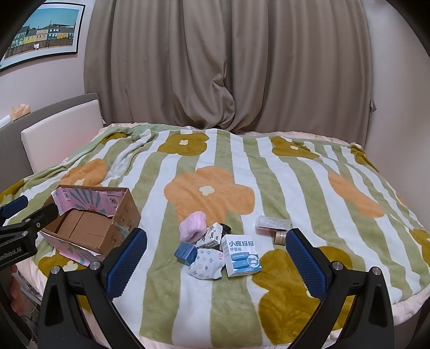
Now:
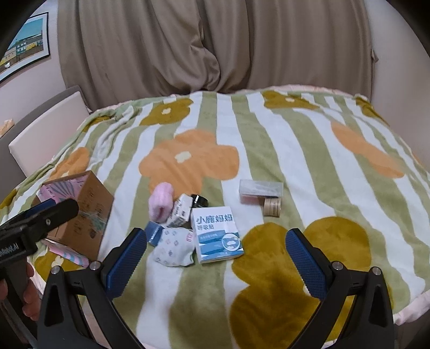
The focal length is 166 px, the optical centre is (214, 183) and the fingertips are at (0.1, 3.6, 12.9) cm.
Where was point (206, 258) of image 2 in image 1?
[236, 271]
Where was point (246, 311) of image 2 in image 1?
[269, 308]
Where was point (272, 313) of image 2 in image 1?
[286, 310]
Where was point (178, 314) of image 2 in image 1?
[217, 314]
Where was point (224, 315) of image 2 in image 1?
[255, 311]
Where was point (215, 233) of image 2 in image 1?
[242, 253]
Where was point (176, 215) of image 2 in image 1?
[211, 239]
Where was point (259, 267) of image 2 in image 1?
[273, 279]
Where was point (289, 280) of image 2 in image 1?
[296, 287]
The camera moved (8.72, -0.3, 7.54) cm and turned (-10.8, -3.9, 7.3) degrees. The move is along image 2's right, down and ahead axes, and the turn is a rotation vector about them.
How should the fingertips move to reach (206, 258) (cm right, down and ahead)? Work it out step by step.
In image 1: (236, 271)
Lens distortion: too large to triangulate
Depth by eye ≈ 21.0 cm
Right of the camera ≈ -1.1 cm
Down from the camera ≈ 10.3 cm
Offset = (right, down, depth) - fingertips = (-1.1, 10.3, 21.0) - (0.1, 3.6, 12.9) = (-1.2, 6.7, 8.1) cm
Would the fingertips close on that exact spot? no
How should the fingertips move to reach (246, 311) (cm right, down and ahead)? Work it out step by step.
In image 1: (269, 308)
Lens distortion: too large to triangulate
Depth by eye ≈ 14.8 cm
Right of the camera ≈ 3.7 cm
Down from the camera ≈ 15.1 cm
Offset = (right, down, depth) - fingertips = (3.7, 15.1, 14.8) - (0.1, 3.6, 12.9) = (3.6, 11.5, 1.9) cm
Would the fingertips close on that exact spot? no
